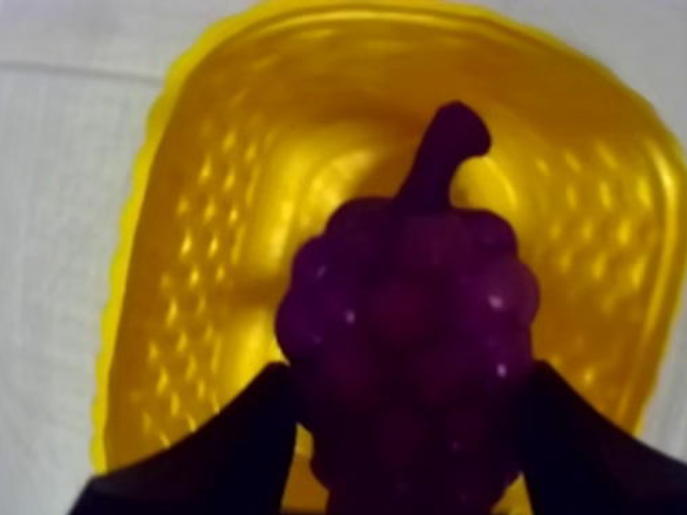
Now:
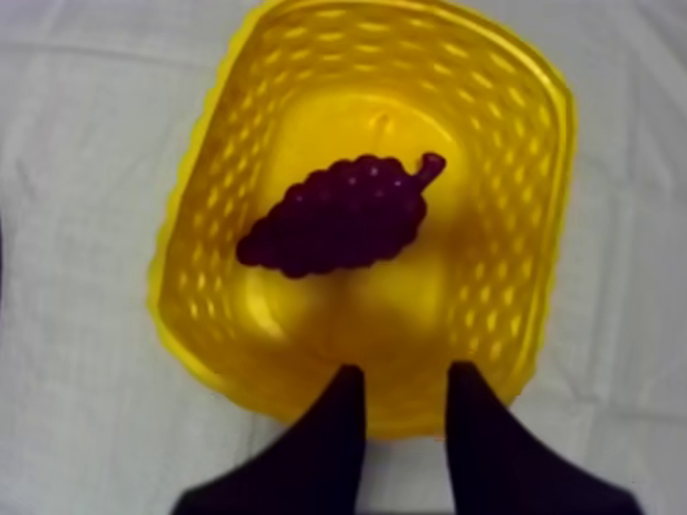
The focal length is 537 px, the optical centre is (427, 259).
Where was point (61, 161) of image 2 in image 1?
[15, 214]
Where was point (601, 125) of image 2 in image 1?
out of view
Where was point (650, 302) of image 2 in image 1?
out of view
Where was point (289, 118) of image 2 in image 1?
[281, 159]
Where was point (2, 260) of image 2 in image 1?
out of view
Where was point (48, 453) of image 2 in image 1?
out of view
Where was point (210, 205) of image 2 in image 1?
[168, 327]
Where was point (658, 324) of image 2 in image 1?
out of view
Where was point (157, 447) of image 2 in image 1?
out of view
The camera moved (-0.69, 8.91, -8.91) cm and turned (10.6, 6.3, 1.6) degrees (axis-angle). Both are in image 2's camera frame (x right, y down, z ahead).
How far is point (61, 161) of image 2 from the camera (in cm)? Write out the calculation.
Same point in image 1: (15, 214)
Lens distortion: too large to triangulate
Estimated depth ≈ 29.6 cm
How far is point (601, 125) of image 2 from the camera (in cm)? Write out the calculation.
Same point in image 1: out of view, so can't triangulate
Estimated depth ≈ 38.1 cm
